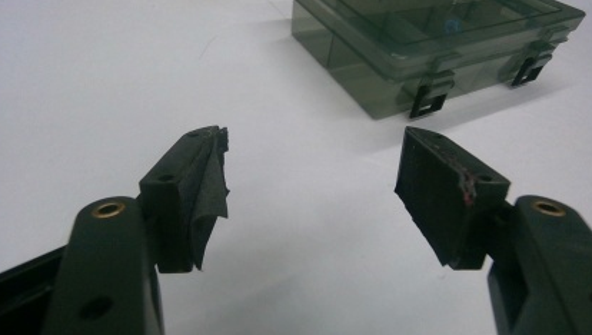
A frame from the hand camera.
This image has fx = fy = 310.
what is distance of the point at column 342, row 39 to the camera
(in inches) 10.7 inches.
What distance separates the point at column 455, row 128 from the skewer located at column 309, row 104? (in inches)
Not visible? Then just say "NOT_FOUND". NOT_FOUND
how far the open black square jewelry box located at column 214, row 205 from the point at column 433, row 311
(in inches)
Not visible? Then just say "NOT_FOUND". NOT_FOUND
Point to the box, then give the depth in inches. Not visible? Then just say "NOT_FOUND". column 435, row 46, 9.3 inches
What depth does the camera see the point at column 218, row 82 at? (in inches) 11.3 inches.
